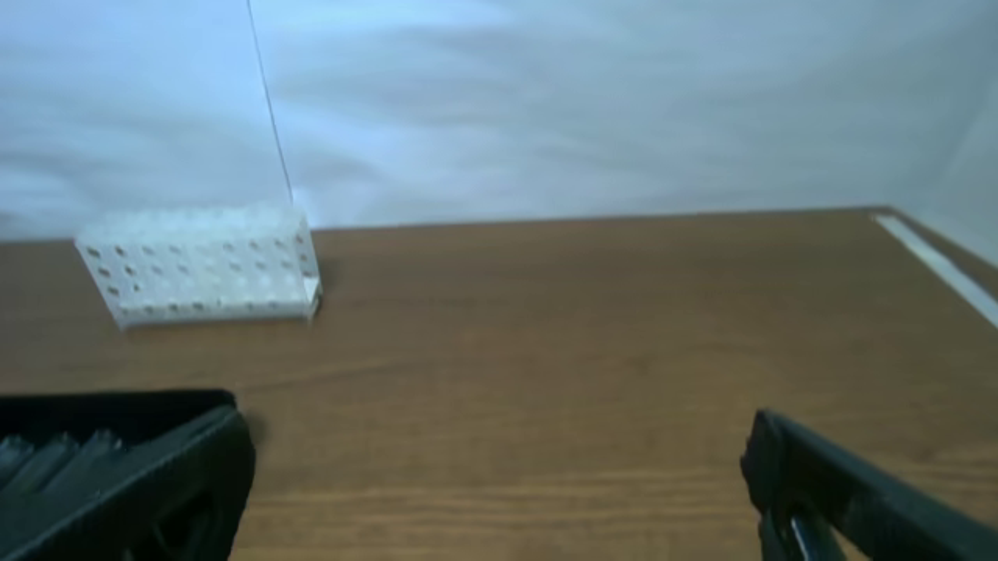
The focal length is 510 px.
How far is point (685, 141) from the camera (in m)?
0.616
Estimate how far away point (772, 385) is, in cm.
40.1
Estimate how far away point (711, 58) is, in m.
0.565
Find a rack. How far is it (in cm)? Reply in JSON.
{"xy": [200, 265], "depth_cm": 44.3}
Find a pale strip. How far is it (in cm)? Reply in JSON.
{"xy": [936, 265], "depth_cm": 55.7}
